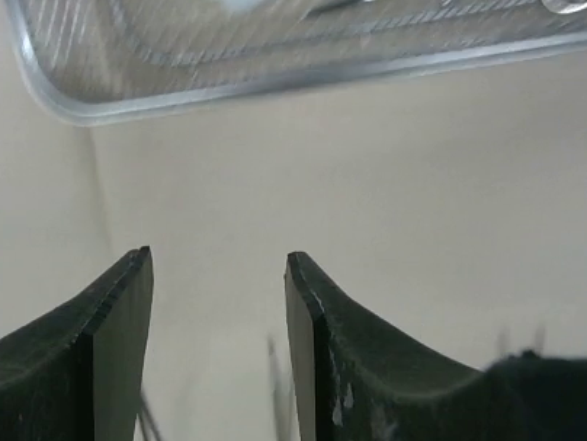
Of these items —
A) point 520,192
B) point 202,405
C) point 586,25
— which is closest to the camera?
point 586,25

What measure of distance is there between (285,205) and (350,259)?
1.67 inches

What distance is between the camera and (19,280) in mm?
301

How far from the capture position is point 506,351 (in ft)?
0.983

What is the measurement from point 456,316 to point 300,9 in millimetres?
168

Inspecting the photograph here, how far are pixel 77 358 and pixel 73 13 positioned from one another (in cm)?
22.3

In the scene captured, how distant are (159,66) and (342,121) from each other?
9.0cm

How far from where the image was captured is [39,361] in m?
0.076

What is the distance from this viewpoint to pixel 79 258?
0.969ft

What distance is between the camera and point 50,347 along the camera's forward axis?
8.3 cm

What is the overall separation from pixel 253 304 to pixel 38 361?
0.225m

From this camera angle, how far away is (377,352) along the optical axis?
0.274 feet

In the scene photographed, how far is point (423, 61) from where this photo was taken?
258 millimetres

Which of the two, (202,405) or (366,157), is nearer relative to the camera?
(366,157)

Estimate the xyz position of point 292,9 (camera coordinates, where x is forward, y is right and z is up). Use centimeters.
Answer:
(25.3, 0.0, 9.5)

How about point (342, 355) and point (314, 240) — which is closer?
point (342, 355)

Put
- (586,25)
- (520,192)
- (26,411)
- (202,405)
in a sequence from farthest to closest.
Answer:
(202,405)
(520,192)
(586,25)
(26,411)

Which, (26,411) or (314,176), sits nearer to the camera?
(26,411)

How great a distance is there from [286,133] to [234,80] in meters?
0.035

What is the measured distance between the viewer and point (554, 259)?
0.932ft

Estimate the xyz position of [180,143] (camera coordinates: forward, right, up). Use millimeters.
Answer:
(274, -55, 38)

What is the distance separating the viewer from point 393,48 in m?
0.257

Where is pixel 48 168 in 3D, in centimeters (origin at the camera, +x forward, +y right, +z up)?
(28.1, -12.6, 2.7)
